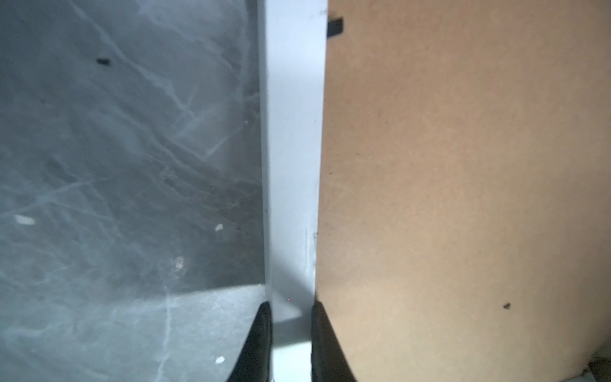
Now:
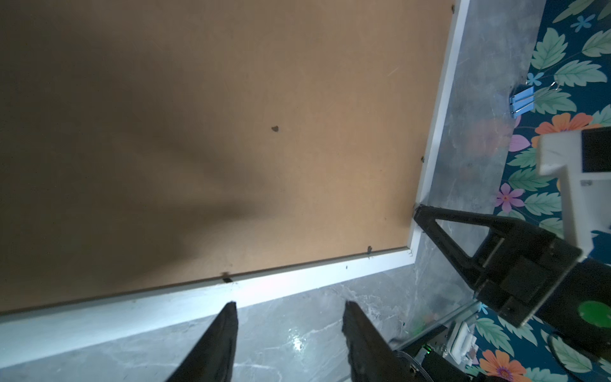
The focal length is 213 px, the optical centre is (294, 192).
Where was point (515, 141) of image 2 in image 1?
out of view
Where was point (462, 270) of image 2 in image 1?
moved
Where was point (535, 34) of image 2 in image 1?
out of view
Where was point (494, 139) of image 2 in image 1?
out of view
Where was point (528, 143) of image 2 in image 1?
out of view
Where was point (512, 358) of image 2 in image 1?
out of view
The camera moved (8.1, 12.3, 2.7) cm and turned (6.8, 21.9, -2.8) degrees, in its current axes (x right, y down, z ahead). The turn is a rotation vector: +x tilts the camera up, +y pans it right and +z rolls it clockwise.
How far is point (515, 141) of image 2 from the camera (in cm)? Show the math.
Match in image 1: out of view, so can't triangulate
Estimated depth ≈ 49.9 cm
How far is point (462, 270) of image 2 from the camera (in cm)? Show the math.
Match in image 1: it moved, so can't triangulate
Estimated depth ≈ 20.0 cm
